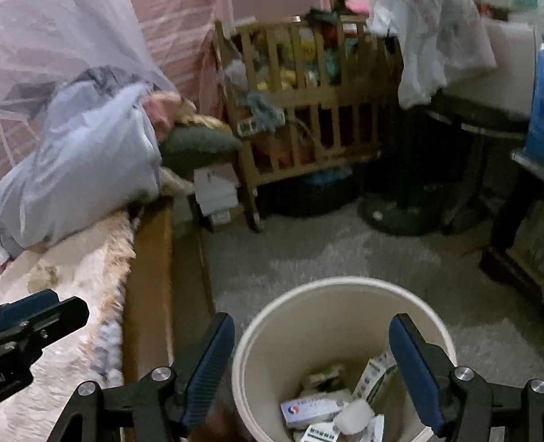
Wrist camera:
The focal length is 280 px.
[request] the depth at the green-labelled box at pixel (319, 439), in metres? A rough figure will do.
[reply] 0.32 metres
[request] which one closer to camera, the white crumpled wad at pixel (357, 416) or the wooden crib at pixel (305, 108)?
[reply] the white crumpled wad
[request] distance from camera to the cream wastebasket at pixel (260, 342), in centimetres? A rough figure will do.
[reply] 34 centimetres
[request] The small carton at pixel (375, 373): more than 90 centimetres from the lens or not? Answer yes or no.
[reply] no
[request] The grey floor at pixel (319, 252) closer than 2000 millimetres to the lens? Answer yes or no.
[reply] yes
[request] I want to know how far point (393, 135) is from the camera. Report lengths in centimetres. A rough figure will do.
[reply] 108 centimetres
